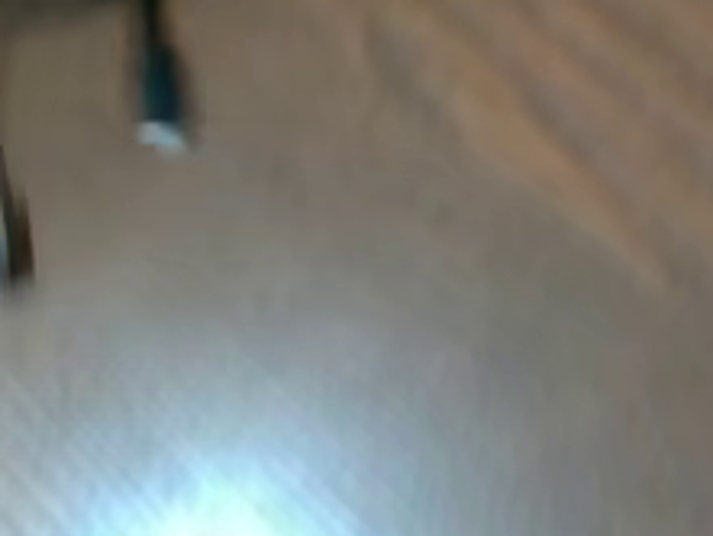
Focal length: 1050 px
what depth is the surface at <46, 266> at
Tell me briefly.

Around 30.3 cm.

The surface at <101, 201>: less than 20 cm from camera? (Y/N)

N

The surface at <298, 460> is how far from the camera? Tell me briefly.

27.4 cm, roughly.

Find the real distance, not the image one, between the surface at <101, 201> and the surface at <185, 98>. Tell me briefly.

Straight line: 3.9 cm.

